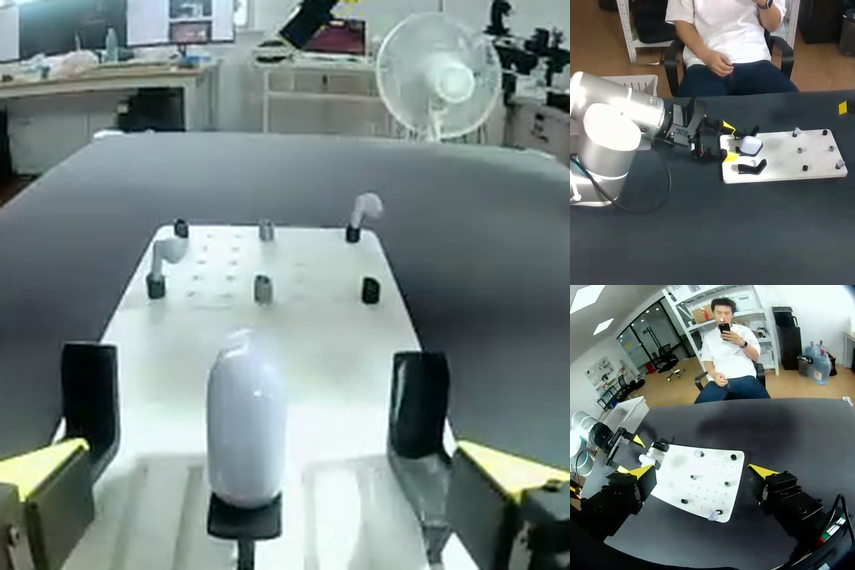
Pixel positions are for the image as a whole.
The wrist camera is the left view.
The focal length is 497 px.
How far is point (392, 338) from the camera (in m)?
0.241
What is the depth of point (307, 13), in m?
0.326
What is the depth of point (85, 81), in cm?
202.2
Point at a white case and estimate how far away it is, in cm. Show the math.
Position in the image: (248, 410)
Edge pixels: (206, 420), (286, 420)
Apparent span = 286 - 206 = 80 px
Physical span: about 2.1 cm
Depth = focal length * physical span / apparent span = 497 * 2.1 / 80 = 13.0 cm
